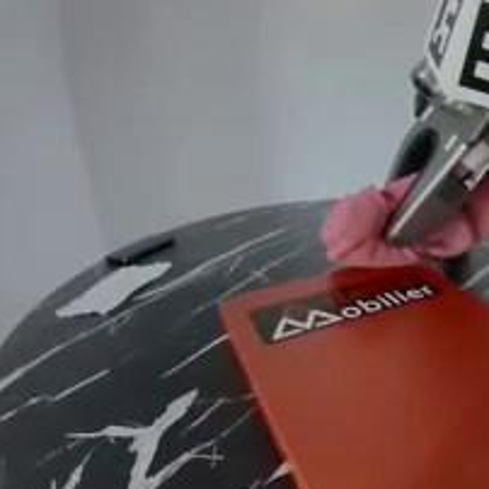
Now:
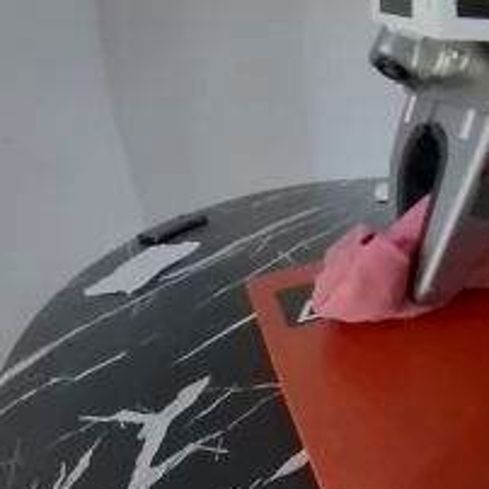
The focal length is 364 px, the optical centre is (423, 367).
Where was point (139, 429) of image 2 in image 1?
[130, 443]
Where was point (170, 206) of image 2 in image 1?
[135, 230]
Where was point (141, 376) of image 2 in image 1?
[127, 392]
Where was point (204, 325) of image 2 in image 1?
[185, 342]
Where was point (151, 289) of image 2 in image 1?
[126, 309]
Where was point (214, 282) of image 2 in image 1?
[190, 300]
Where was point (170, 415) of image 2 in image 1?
[161, 427]
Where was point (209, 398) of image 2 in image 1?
[199, 409]
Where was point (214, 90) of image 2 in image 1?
[178, 112]
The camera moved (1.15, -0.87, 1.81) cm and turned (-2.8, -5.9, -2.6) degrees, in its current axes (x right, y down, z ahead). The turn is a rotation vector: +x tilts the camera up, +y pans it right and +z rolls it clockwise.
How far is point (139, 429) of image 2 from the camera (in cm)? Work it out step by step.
Match in image 1: (130, 443)
Lens distortion: too large to triangulate
Depth by eye ≈ 18.8 cm
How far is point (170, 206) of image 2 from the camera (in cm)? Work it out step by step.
Match in image 1: (135, 230)
Lens distortion: too large to triangulate
Depth by eye ≈ 85.2 cm
